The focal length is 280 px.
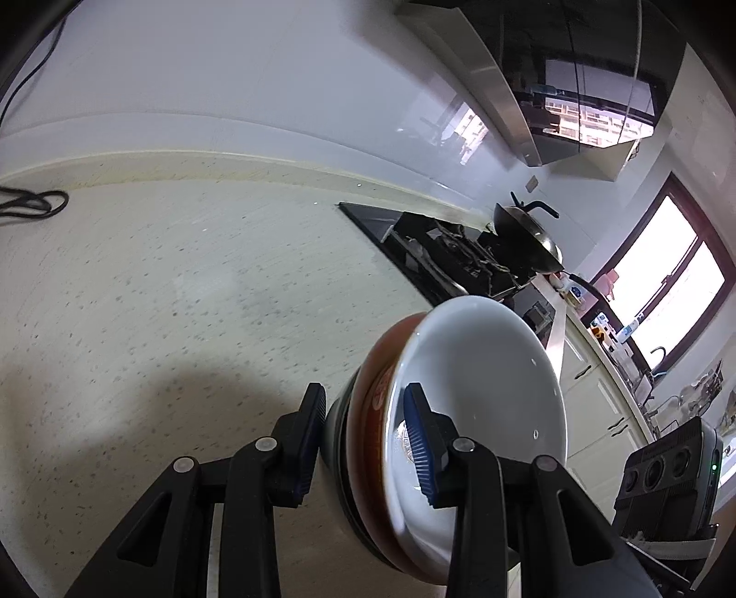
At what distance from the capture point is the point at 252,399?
0.181 m

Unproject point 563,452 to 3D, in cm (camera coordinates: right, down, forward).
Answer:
(10.2, 6.8, 10.5)

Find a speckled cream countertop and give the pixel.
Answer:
(161, 299)

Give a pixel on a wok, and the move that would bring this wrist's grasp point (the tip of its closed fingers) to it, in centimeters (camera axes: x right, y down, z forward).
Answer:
(529,230), offset (48.9, -29.0, 57.0)

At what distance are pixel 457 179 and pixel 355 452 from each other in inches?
35.47

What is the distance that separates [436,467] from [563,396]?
1.721 metres

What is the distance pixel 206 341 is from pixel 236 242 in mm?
135

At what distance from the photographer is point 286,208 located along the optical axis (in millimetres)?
384

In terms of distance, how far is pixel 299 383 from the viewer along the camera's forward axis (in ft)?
0.688

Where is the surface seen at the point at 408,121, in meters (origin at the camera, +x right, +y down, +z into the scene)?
(0.098, -0.413, 0.490)

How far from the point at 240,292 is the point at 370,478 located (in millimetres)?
212

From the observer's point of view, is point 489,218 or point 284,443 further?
point 489,218

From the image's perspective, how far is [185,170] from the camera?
0.987 ft

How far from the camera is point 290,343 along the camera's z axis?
23.2 centimetres

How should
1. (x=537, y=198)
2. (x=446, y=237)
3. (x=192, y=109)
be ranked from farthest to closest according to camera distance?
(x=537, y=198) → (x=446, y=237) → (x=192, y=109)

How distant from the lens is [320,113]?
1.236ft

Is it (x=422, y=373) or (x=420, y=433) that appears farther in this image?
(x=422, y=373)

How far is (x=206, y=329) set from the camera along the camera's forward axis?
0.196m

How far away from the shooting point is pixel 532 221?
0.700 meters
